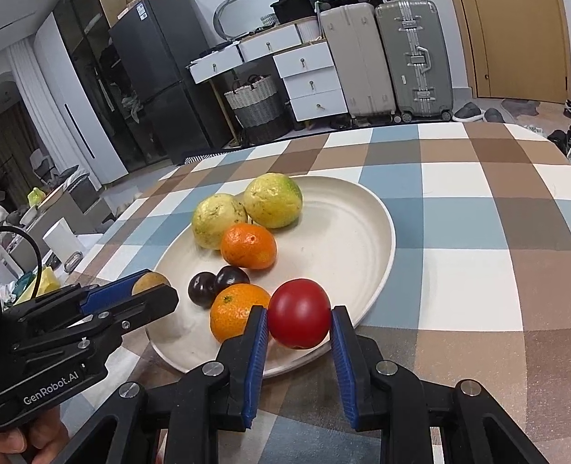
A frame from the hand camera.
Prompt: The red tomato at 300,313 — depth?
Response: 110mm.

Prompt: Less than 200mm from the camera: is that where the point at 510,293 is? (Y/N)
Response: Y.

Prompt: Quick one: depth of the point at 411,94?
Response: 1337mm.

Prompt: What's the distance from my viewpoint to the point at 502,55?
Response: 1220mm.

